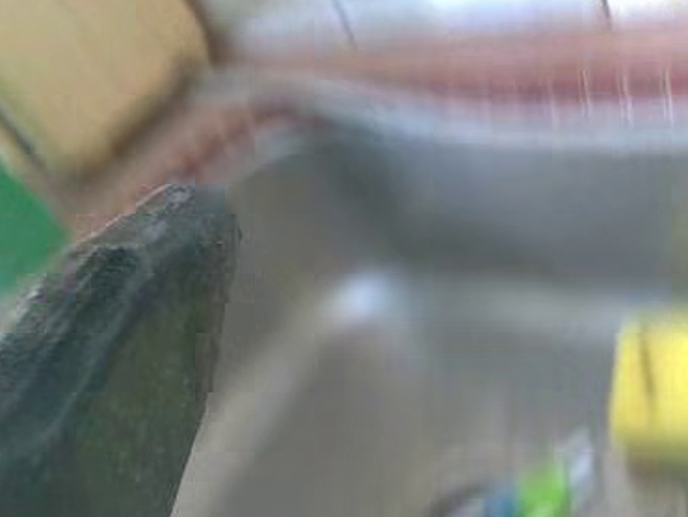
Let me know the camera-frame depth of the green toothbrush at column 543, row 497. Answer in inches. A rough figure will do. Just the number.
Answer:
15
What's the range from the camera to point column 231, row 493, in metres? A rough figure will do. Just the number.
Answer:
0.46
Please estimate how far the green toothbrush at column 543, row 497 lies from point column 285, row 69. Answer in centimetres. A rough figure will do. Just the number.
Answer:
30
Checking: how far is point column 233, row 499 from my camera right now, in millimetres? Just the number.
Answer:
460
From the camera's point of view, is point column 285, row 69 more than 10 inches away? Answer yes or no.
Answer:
Yes.
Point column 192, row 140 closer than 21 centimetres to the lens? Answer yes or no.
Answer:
No.
